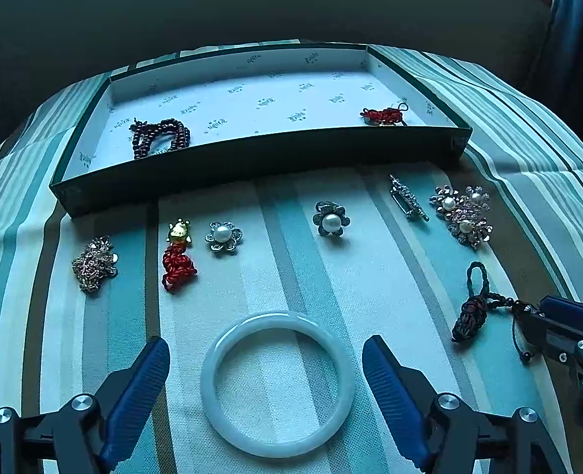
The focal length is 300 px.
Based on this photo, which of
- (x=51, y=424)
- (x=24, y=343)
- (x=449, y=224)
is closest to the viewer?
(x=51, y=424)

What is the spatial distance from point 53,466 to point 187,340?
110 mm

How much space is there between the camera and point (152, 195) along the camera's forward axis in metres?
0.194

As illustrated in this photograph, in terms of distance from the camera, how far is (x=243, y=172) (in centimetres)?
20.2

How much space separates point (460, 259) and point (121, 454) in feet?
0.659

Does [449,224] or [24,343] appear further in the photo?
[449,224]

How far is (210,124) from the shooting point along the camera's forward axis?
256 millimetres

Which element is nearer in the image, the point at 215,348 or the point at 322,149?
the point at 215,348

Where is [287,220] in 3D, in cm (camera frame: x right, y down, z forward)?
(-0.3, -1.0, 18.8)

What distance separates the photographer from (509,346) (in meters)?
0.138

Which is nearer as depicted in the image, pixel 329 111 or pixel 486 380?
pixel 486 380

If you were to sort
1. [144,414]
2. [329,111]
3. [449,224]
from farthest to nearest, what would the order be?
[329,111] → [449,224] → [144,414]

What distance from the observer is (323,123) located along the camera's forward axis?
0.852 feet

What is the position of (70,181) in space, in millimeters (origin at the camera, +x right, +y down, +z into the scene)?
(-144, -41, 160)

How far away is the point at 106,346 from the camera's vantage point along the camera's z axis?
13.2cm

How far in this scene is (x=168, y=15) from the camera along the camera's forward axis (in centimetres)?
48.8

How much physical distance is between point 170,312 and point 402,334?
122 mm

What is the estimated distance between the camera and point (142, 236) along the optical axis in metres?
0.177

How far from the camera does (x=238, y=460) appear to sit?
0.104 m

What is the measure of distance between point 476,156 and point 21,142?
594mm

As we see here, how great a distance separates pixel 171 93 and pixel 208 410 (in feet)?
1.063

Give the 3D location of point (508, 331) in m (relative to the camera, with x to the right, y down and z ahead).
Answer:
(0.134, 0.053, 0.144)

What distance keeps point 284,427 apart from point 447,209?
17.0cm
